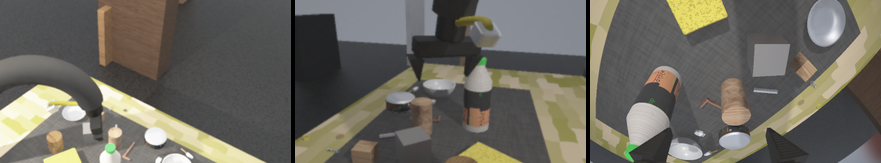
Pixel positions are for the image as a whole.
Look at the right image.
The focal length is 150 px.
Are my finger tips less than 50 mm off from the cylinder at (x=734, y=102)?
No
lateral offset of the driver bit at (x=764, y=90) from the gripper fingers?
Right by 9.0 cm
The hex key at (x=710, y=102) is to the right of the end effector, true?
No
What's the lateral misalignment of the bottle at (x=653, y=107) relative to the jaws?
Left by 9.0 cm
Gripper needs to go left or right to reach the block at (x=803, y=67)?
Right
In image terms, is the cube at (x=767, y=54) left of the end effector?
No
